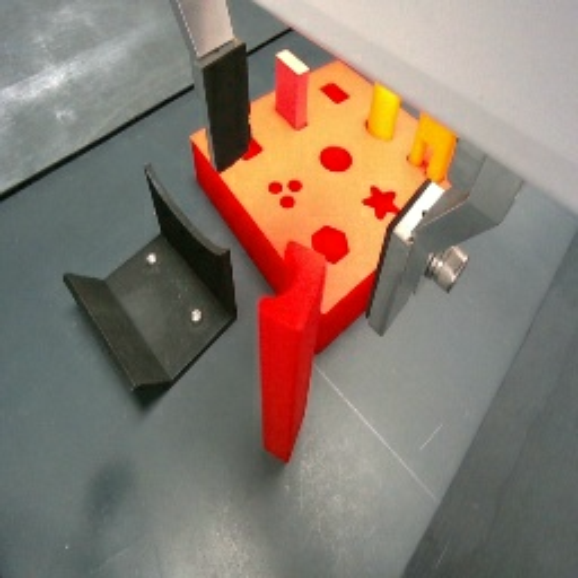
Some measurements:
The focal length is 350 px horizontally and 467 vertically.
Q: Looking at this photo, what's the depth of pixel (244, 244)? I need it in inches. No need to be exact.
A: about 15 in
Q: If you measured from the camera, would pixel (86, 238) or pixel (77, 48) be closer?
A: pixel (86, 238)
Q: How far is pixel (369, 527) from me, looking through this camera? I need it in inches. No need to be exact.
A: about 10 in
Q: What distance is pixel (188, 409) from the camera at? I need it in inches. No need to be exact.
A: about 12 in
Q: What distance is pixel (129, 231) from the camera at? I need it in inches. No need to be exact.
A: about 16 in
Q: I want to know how far pixel (531, 285) is from the camera. I need it in inches. No need to be exact.
A: about 15 in
